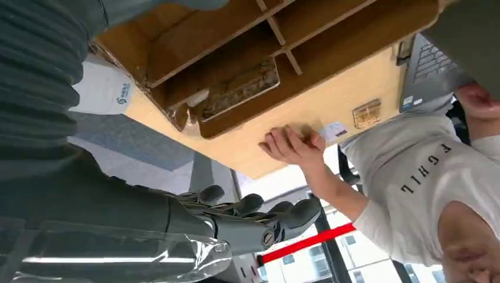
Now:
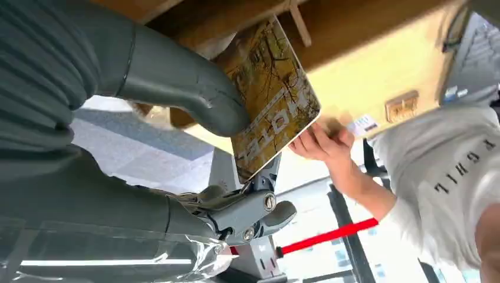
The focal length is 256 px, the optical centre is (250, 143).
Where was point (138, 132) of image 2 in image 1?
[115, 142]
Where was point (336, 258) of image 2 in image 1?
[317, 268]
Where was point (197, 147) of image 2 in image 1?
[176, 158]
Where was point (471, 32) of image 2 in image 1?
[418, 48]
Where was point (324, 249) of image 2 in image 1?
[304, 257]
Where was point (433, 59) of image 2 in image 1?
[389, 72]
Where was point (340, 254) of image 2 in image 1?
[320, 263]
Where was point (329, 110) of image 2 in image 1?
[301, 117]
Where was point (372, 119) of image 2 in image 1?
[342, 126]
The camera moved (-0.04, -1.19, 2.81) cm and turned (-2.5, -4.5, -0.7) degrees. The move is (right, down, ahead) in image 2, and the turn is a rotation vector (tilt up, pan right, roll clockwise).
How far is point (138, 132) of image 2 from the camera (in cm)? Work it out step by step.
In image 1: (115, 142)
Lens distortion: small
With the camera's turn undone = (115, 142) rotated by (2.5, 4.5, 0.7) degrees = (140, 130)
Shift in x = 140 - 138 = 2 px, too small to triangulate
Depth by eye ≈ 164.8 cm
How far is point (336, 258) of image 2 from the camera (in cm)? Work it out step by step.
In image 1: (317, 268)
Lens distortion: small
With the camera's turn undone = (317, 268) rotated by (2.5, 4.5, 0.7) degrees = (336, 258)
Shift in x = 336 - 336 = 0 px, too small to triangulate
Depth by eye ≈ 337.5 cm
